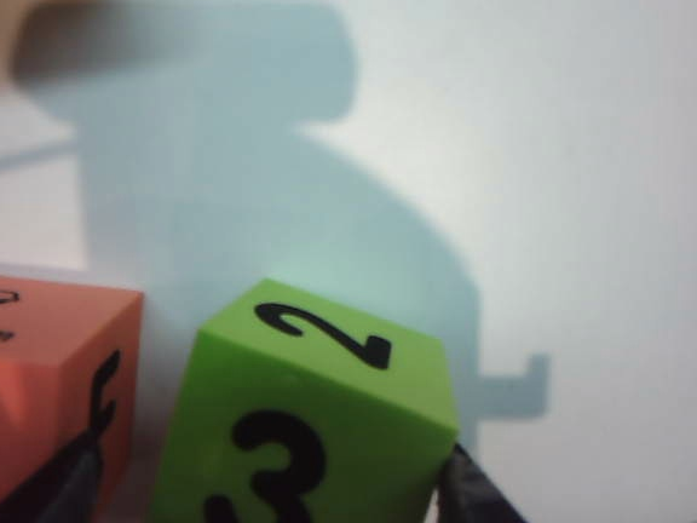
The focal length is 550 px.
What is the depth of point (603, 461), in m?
0.160
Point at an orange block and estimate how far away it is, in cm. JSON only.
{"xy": [13, 396], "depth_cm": 9.4}
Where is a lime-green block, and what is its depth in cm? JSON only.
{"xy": [304, 427], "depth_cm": 9.6}
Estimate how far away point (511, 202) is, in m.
0.146
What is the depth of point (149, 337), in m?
0.151
